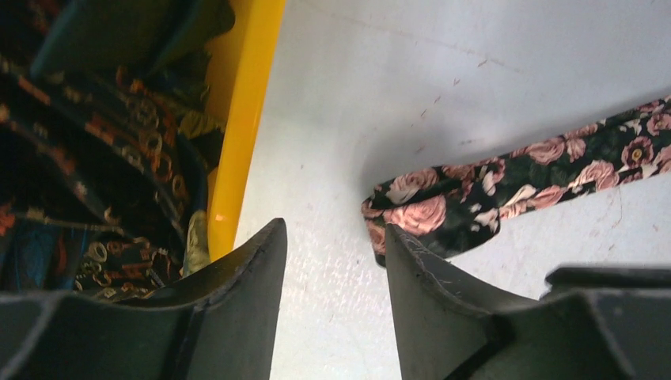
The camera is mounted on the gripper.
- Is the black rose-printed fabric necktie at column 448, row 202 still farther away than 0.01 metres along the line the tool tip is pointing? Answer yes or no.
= yes
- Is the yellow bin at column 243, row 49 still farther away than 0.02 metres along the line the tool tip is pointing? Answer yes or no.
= yes
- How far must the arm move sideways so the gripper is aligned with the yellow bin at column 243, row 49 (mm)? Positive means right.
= -32
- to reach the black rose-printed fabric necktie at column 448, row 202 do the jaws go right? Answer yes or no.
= yes
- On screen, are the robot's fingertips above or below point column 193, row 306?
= above
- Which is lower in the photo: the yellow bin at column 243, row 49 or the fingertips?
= the fingertips
